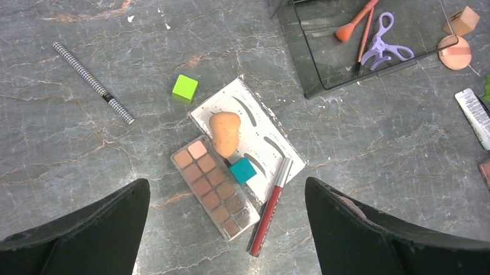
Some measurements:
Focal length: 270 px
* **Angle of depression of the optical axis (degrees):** 73
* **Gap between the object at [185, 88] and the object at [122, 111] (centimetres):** 5.3
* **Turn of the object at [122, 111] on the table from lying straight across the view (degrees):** 44
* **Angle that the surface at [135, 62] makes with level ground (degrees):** 0
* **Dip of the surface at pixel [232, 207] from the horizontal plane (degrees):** 4
